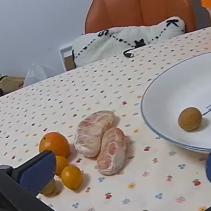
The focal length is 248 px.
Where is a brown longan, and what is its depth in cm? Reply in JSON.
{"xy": [190, 118], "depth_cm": 26.9}
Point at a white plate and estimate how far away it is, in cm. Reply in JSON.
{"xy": [189, 77], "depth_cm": 35.1}
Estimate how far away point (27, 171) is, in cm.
10.2
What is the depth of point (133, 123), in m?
0.34
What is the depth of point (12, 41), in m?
1.80
